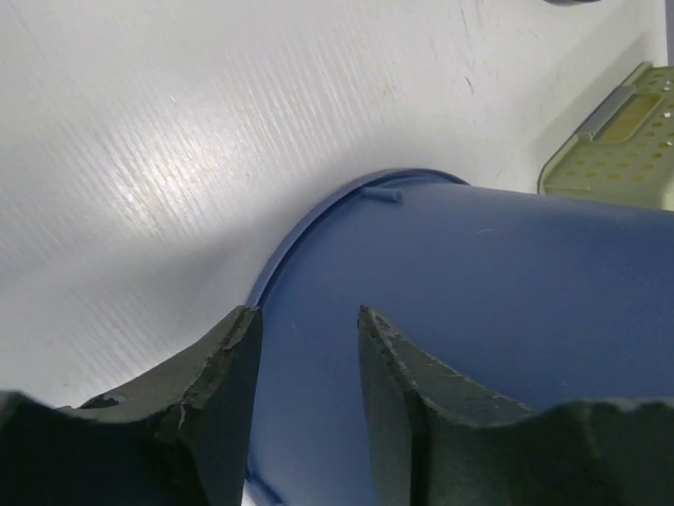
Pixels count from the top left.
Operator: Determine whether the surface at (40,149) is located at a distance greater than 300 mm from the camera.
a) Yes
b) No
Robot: b)
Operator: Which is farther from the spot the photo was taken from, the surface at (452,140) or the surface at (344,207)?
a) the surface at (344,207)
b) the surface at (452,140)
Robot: b)
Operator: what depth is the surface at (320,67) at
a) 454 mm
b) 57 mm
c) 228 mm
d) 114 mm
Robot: c)
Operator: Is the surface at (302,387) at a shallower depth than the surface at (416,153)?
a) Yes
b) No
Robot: a)
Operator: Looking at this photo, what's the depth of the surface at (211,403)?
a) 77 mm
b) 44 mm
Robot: a)
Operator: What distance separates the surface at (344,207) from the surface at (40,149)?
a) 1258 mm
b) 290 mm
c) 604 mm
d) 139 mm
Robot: d)
